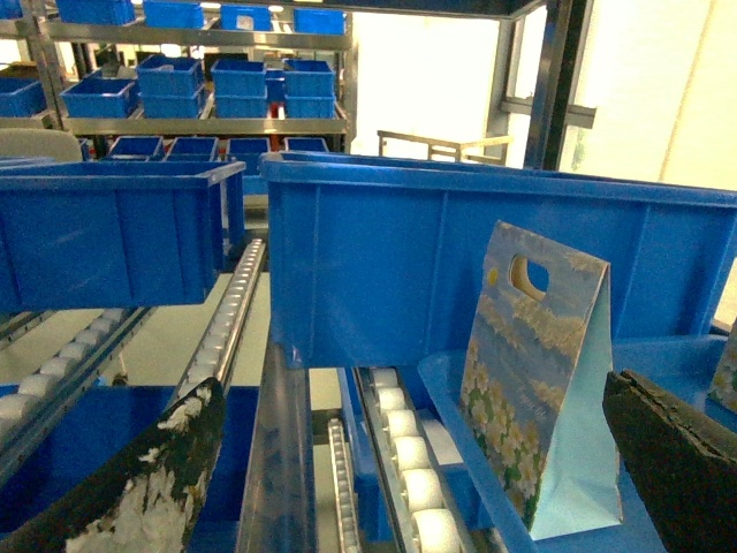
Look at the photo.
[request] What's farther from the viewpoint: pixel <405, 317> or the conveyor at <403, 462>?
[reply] I'd go with pixel <405, 317>.
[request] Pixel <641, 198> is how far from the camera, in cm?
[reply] 41.4cm from the camera.
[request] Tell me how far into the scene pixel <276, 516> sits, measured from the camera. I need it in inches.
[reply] Somewhere near 9.9in.
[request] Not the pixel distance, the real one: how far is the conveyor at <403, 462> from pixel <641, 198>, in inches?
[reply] 12.3in or so.
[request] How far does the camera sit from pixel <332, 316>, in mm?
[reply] 389mm or so.
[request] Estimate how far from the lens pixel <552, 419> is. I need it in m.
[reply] I'd say 0.234m.
